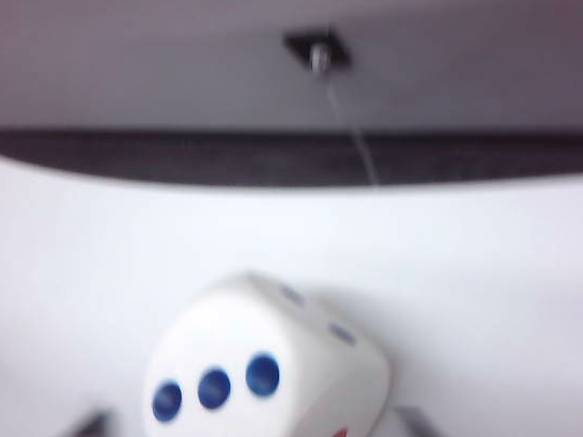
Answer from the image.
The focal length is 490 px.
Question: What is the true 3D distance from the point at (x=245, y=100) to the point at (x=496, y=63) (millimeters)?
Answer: Somewhere around 541 millimeters.

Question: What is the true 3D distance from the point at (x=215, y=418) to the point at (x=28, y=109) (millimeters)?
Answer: Somewhere around 1643 millimeters.

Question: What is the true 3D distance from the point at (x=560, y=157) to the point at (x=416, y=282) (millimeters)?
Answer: Somewhere around 788 millimeters.

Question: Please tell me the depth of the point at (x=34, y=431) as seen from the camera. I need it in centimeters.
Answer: That's 36.8 centimeters.

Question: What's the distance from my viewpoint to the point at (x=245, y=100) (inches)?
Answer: It's about 42.2 inches away.

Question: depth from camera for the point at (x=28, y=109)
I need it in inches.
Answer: That's 61.7 inches.

